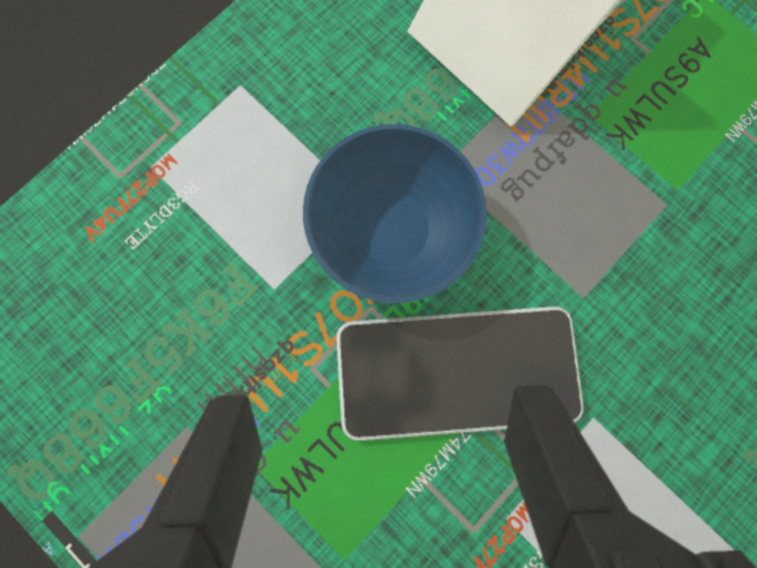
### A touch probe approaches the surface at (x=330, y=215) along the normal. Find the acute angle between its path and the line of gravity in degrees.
45

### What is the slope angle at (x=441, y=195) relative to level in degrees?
41

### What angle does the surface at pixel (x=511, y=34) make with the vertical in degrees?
41

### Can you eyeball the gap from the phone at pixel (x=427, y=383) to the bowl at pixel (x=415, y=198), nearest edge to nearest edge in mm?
18

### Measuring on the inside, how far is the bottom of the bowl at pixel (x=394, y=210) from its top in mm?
35

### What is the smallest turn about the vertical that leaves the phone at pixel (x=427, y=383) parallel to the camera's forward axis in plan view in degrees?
81

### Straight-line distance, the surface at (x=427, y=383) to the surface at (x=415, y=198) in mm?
117

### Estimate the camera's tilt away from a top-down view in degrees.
7

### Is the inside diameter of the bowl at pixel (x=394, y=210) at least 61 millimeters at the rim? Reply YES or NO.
YES

